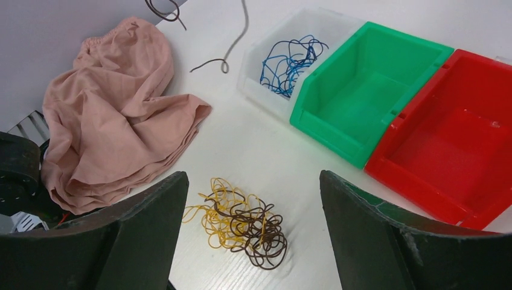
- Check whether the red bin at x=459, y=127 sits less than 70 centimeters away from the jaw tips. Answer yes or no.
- yes
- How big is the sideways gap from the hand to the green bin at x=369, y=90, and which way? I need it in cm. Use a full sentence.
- To be in line with the green bin at x=369, y=90, the fingertips should slide 17.9 centimeters right.
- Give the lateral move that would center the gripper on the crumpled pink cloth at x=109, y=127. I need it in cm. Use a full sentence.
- Relative to the jaws, the side-to-side position of the crumpled pink cloth at x=109, y=127 is 24.8 centimeters left.
